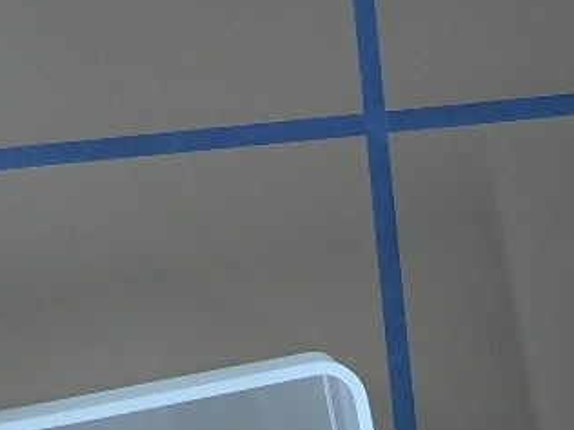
- the point at (246, 166) to the point at (46, 356) dist (inches): 4.9
- viewer distance to the point at (520, 77) (inches): 14.9
- the point at (340, 256) camera depth (inches): 15.0
- the point at (289, 200) range from camera (inches): 15.1
- Distance (the point at (289, 200), the point at (460, 166)) (inches): 3.1
- depth of the point at (460, 166) (inches): 14.9
- the point at (246, 166) distance from viewpoint (inches): 15.2
